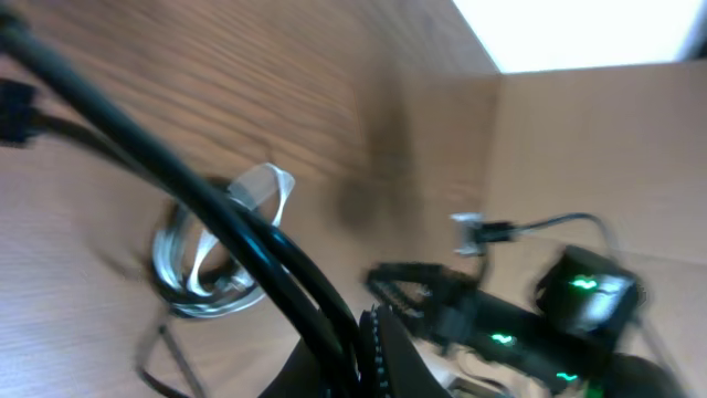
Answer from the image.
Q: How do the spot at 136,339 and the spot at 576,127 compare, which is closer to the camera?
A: The spot at 136,339.
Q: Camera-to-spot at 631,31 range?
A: Roughly 666 mm.
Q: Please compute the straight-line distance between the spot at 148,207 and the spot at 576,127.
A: Roughly 895 mm.
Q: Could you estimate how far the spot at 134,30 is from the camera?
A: Roughly 232 mm.
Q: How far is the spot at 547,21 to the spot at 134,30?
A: Roughly 701 mm.
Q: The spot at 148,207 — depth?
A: Roughly 255 mm.
